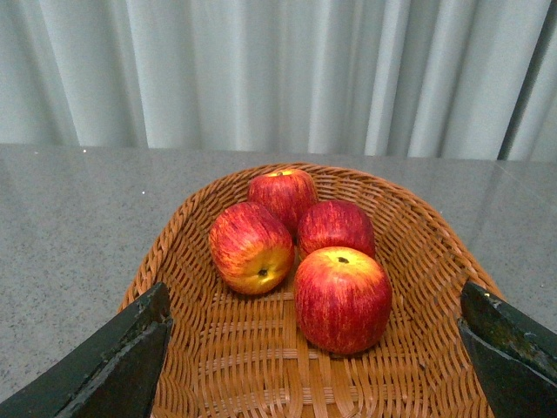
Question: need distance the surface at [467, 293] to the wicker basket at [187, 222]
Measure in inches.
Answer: 9.8 inches

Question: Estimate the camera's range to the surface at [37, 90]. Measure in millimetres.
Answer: 640 millimetres

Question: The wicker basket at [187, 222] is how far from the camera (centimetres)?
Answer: 30.3 centimetres

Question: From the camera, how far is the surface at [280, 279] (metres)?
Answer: 0.287 metres

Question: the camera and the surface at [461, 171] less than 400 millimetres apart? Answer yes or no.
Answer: no

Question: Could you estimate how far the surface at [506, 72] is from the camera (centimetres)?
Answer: 54.7 centimetres

